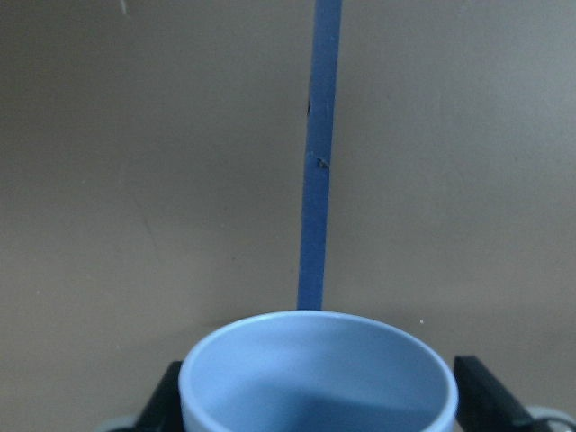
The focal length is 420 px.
Depth to the spot at pixel (403,372), please. (in cm) Reply in plain English. -> From the lens, the spot at pixel (403,372) is about 14.9 cm away.
What's the z-distance of the spot at pixel (24,230) from the camera, in cm? Reply in plain English. -> Relative to the camera, the spot at pixel (24,230) sits at a depth of 15.6 cm.
Find out if the spot at pixel (17,231) is farther than 7.6 cm from the camera
Answer yes or no. -> yes
Please report the distance between the lens and the spot at pixel (276,150). (in cm) Reply in plain English. -> The camera is separated from the spot at pixel (276,150) by 16.4 cm.
